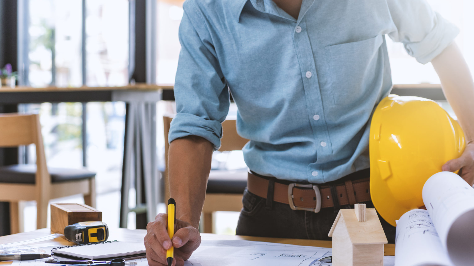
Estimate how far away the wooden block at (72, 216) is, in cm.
104.9
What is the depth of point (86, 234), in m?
0.942
